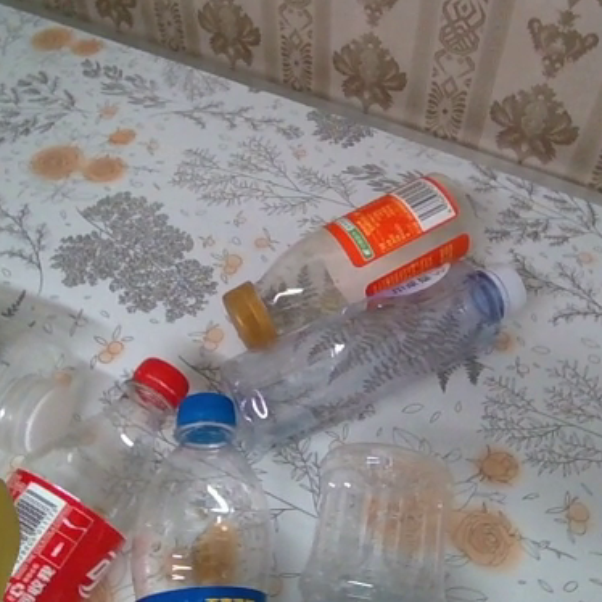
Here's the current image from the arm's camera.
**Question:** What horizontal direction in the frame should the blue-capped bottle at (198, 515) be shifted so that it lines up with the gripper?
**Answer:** right

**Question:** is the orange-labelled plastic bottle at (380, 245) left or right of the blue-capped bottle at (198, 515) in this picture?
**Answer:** right

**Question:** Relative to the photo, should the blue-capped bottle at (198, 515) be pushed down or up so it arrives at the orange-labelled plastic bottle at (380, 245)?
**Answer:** up

